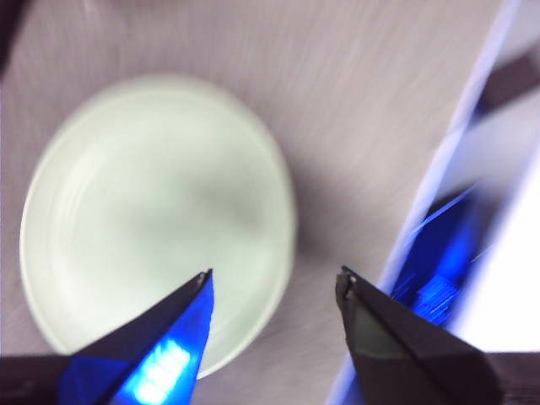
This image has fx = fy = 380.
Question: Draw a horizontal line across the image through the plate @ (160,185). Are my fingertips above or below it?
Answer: The fingertips appear below the plate @ (160,185) in the image.

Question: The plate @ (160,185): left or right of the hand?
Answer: Hmm, left.

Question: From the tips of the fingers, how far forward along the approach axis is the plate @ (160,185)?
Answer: Around 16.5 centimetres to go.

